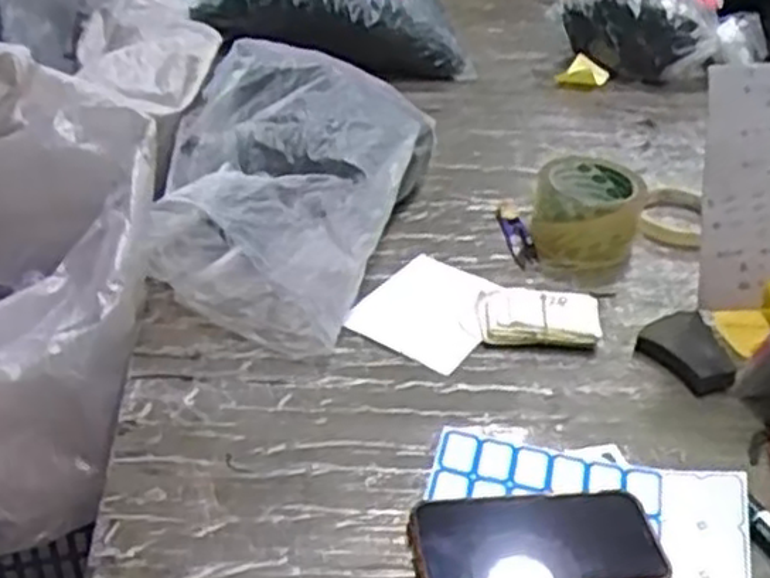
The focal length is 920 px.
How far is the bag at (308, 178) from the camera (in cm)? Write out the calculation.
Edges: (346, 61), (212, 323)
Real span ≈ 25.6 cm
Apparent span = sqrt((346 - 212)^2 + (323 - 61)^2) = 294 px
Distance = focal length * real span / apparent span = 920 * 25.6 / 294 = 80.1 cm
